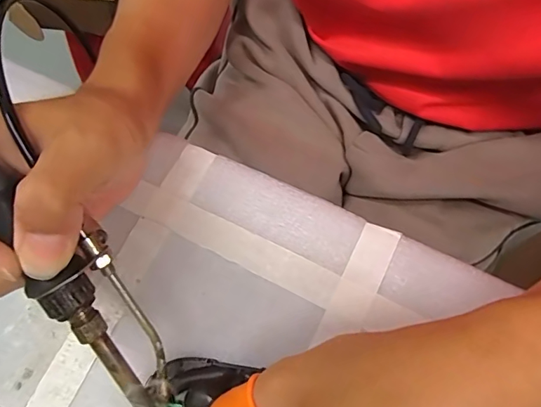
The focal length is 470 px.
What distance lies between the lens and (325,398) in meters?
0.15

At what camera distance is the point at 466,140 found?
0.40 m

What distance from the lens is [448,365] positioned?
145 millimetres

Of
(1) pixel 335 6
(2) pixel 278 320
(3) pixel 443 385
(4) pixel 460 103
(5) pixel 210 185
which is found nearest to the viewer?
(3) pixel 443 385

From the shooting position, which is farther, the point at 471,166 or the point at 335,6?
the point at 471,166

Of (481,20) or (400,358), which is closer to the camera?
(400,358)

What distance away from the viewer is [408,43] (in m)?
0.33

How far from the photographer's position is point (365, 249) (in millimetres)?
250

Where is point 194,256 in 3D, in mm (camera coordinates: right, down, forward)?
(-41, 29, 248)

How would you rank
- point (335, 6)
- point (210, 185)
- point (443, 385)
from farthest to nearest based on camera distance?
point (335, 6), point (210, 185), point (443, 385)

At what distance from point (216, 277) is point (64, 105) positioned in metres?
0.11

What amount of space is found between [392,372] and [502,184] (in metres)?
0.28

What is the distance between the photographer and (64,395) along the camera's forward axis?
0.22 metres

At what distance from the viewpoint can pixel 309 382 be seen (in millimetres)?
159

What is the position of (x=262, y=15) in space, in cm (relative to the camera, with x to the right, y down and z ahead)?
(-0.7, -15.5, 39.5)

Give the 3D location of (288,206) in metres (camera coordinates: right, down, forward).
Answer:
(0.010, 0.002, 0.261)

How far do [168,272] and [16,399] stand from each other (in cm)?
9.4

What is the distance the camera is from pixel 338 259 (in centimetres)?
24.7

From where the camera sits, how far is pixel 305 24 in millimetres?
400

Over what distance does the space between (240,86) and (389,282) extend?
0.824ft

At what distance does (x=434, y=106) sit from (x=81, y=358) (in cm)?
31.3

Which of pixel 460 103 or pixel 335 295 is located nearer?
pixel 335 295

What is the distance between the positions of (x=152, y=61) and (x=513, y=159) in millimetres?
291
